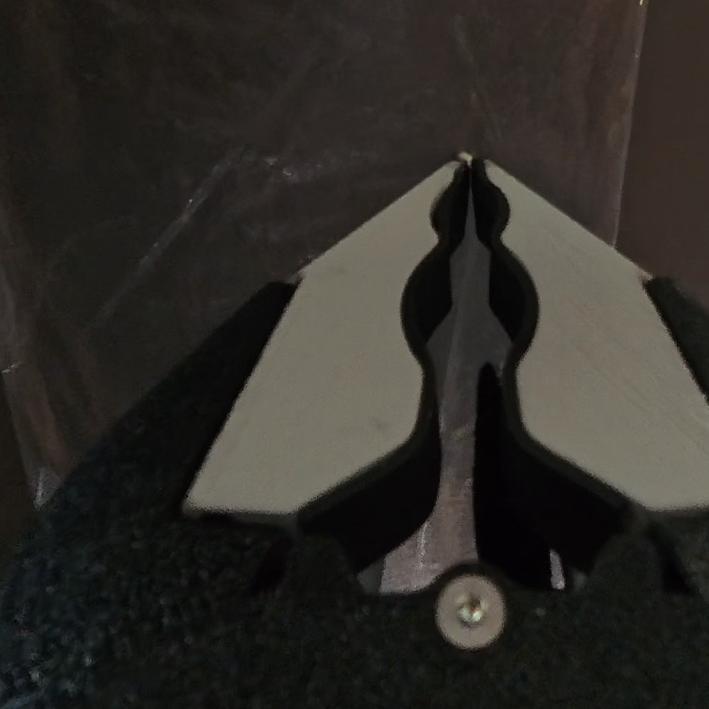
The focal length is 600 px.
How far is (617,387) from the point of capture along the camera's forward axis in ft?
0.244

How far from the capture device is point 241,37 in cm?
14.6

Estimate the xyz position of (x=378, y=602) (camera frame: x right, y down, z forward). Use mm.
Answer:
(3, 20, 58)

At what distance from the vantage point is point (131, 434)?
0.082 m

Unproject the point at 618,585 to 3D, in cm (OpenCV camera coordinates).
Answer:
(2.5, 2.1, 5.8)

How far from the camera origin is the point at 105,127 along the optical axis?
167 millimetres

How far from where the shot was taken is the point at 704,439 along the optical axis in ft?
0.220

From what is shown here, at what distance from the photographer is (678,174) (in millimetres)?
132

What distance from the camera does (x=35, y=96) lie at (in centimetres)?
16.8

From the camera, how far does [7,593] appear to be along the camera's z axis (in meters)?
0.070

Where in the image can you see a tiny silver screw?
(464, 155)
